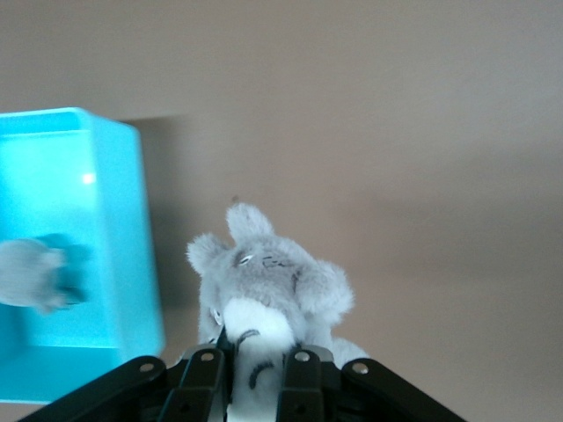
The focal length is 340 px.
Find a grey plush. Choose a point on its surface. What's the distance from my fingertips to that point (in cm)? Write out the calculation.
Where the fingertips would meet: pixel (262, 343), depth ≈ 16.4 cm
Grey plush: pixel (31, 275), depth ≈ 41.8 cm
Forward = object depth - fingertip depth = 41.8 - 16.4 = 25.4 cm
Right of the fingertips ≈ -30.3 cm
Down from the fingertips ≈ 1.3 cm
Straight-line distance = √(forward² + right² + down²) = √(25.4² + (-30.3)² + 1.3²) = 39.6 cm
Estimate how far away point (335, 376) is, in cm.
11.4
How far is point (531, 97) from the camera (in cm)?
35.9
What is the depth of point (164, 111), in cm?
40.7
